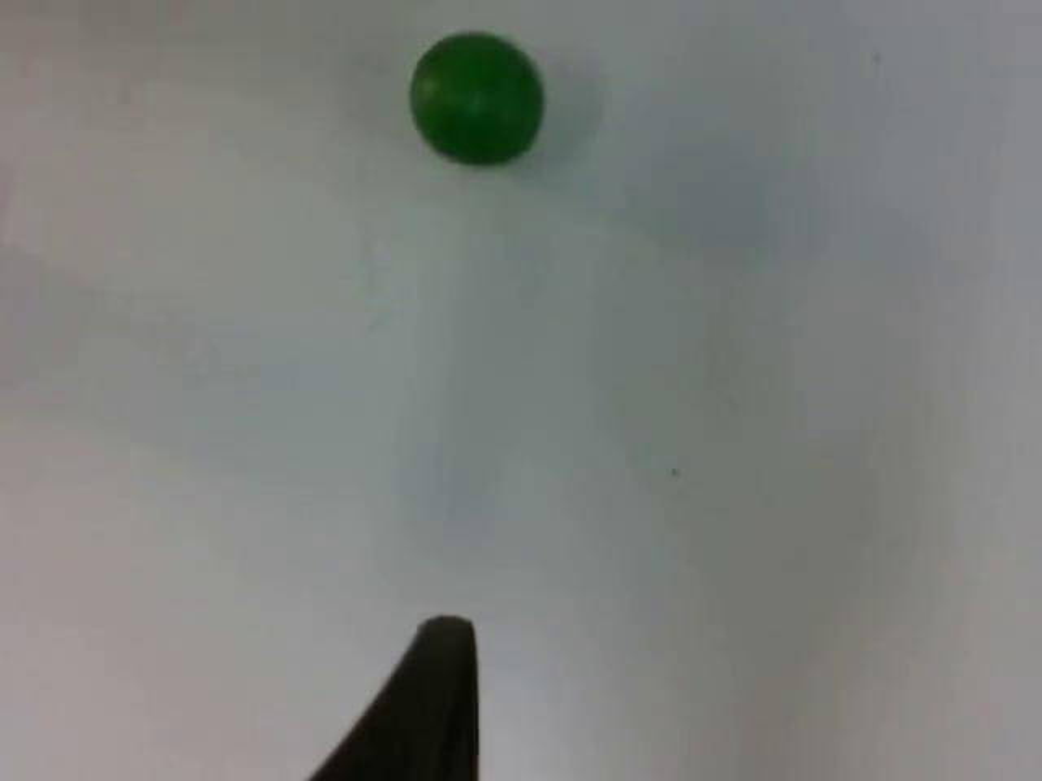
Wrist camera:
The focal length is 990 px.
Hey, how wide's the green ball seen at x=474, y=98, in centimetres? approx. 4.6 centimetres
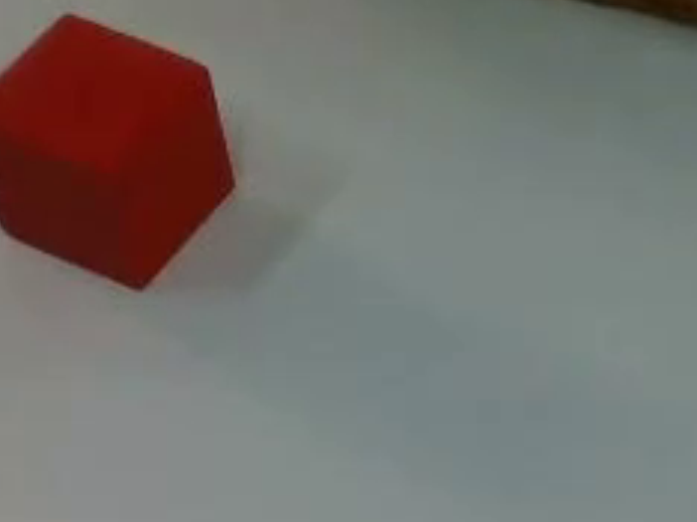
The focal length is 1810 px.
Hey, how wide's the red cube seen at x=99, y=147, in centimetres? approx. 6.7 centimetres
